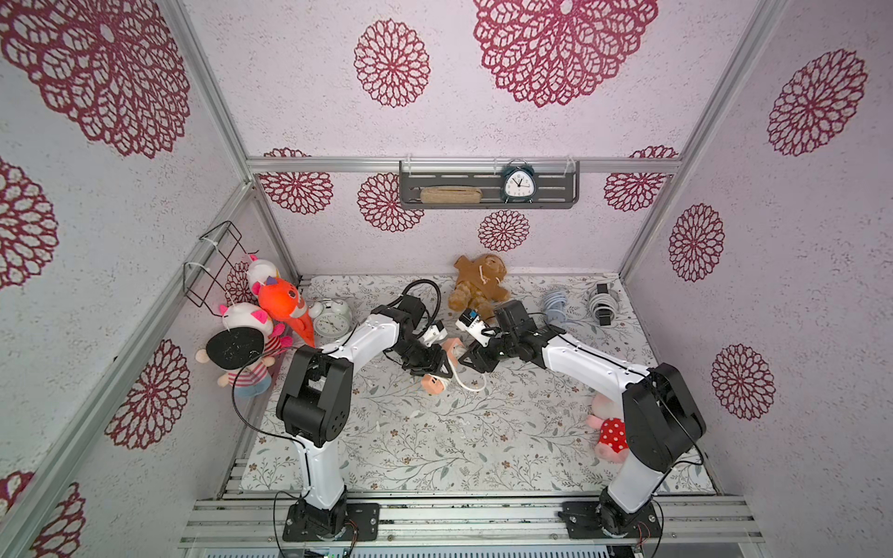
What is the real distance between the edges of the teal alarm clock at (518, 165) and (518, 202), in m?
0.097
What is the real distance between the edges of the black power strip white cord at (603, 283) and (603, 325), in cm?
15.5
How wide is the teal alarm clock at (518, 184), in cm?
9.9
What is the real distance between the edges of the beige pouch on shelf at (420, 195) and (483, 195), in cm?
16.4
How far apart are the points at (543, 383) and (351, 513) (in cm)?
58.3
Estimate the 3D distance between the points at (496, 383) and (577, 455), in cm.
26.6
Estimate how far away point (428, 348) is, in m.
0.838
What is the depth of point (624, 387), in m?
0.502
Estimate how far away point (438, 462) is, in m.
0.842
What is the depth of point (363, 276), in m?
1.245
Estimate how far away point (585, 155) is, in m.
0.951
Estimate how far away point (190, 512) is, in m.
0.770
